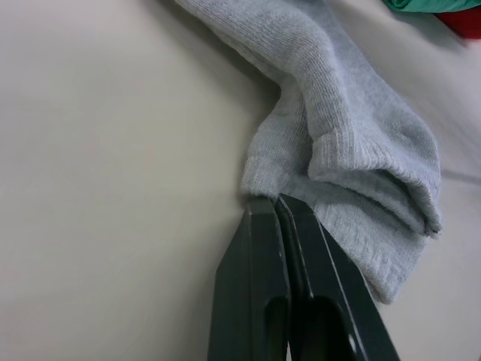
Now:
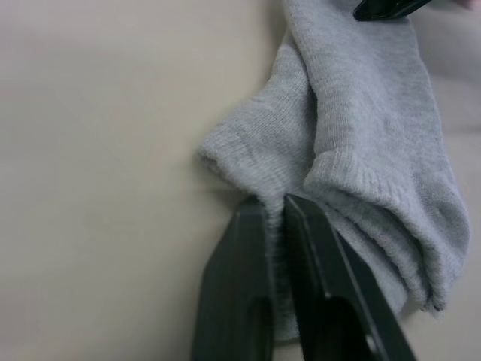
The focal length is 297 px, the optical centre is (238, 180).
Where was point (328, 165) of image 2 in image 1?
moved
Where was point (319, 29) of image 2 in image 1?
out of view
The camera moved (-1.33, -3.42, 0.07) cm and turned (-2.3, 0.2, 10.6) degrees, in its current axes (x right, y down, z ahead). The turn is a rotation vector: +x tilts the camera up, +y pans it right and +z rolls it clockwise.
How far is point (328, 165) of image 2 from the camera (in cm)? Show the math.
Match in image 1: it moved, so can't triangulate
Estimated depth ≈ 9.2 cm
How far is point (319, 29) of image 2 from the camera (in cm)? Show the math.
Match in image 1: out of view, so can't triangulate
Estimated depth ≈ 12.7 cm
